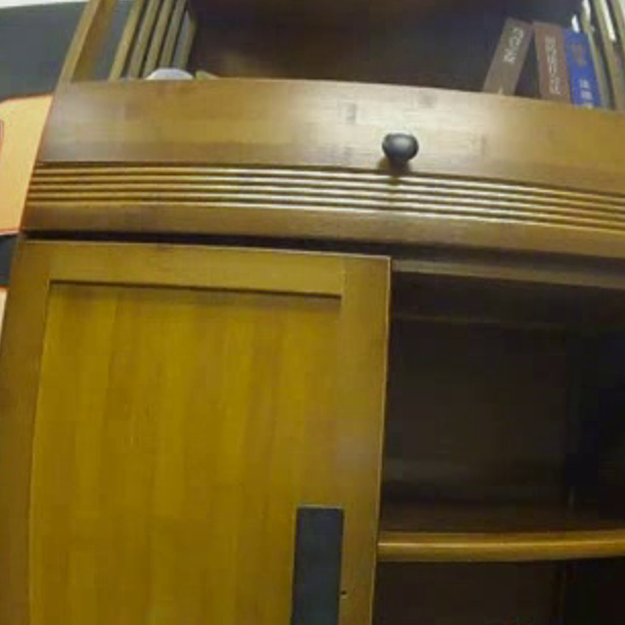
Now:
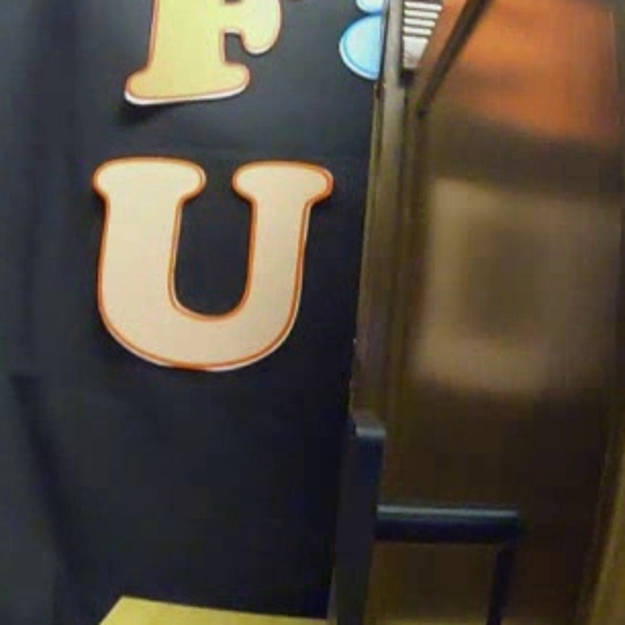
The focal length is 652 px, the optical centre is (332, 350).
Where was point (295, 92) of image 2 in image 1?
hidden
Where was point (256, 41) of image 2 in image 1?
hidden
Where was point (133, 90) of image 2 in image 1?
out of view
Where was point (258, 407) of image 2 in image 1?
hidden
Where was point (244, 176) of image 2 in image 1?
hidden
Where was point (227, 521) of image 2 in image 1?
hidden
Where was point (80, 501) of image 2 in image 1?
out of view
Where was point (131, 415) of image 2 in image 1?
out of view
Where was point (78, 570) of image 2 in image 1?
out of view
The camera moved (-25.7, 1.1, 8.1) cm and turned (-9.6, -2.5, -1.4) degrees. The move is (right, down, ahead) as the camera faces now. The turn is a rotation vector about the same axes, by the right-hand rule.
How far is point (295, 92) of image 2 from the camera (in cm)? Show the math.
In image 1: hidden, so can't triangulate
Depth ≈ 82.0 cm
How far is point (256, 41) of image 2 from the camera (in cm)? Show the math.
In image 1: hidden, so can't triangulate
Depth ≈ 82.0 cm
